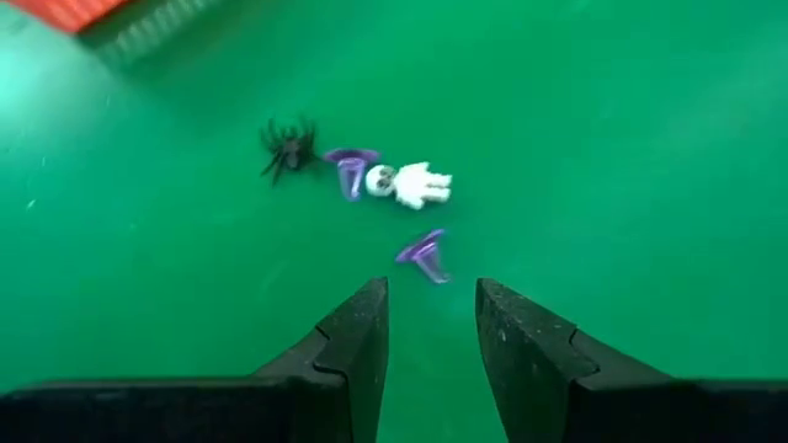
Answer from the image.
If the frame were rotated by two half-turns, where would the purple hat located at 425,254 sit relative to the black spider located at 289,147, right or left? Answer in JSON.
Answer: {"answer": "right"}
In the camera's view, which way would the black spider located at 289,147 need to slide to line up with the white skeleton located at 409,185: left or right? Answer in JSON.
Answer: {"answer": "right"}
If y increases upward from the bottom of the image, is the y of the purple hat located at 425,254 minus the y of the black spider located at 289,147 positive or negative? Answer in JSON.
Answer: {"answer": "negative"}
